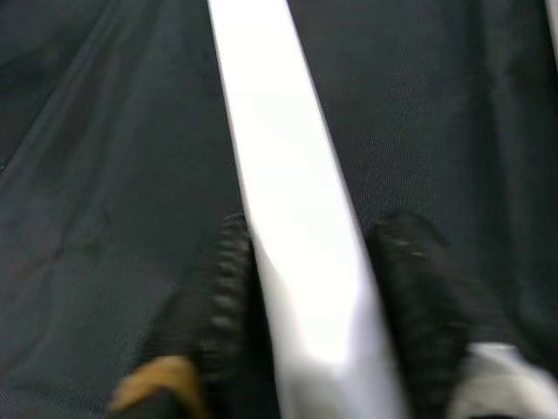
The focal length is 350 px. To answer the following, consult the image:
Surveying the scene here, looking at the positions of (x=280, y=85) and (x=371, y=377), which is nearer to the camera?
(x=371, y=377)

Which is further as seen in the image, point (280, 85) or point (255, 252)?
point (280, 85)

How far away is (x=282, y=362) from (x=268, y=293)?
0.046 ft

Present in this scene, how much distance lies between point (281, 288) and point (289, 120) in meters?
0.05

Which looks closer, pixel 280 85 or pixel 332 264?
pixel 332 264

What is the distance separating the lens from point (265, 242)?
83 millimetres

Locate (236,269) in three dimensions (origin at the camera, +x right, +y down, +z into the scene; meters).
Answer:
(-0.009, 0.013, 0.071)

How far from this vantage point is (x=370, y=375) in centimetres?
6.6

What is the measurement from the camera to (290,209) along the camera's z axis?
0.285 ft

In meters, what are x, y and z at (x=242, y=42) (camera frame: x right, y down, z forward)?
(-0.012, -0.053, 0.114)

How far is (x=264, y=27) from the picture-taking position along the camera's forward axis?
0.12 metres

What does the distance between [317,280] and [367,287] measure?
1.1 cm

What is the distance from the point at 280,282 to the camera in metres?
0.08

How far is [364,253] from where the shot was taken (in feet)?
0.26

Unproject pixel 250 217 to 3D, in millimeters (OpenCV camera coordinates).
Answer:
(-7, 3, 87)

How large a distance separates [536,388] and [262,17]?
0.393 feet

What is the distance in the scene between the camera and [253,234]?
8.4 cm

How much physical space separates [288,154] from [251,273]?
3.5cm

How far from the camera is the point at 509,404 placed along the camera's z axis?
0.05 meters

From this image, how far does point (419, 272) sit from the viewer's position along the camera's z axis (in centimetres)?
6.6

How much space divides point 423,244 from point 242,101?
6.4cm
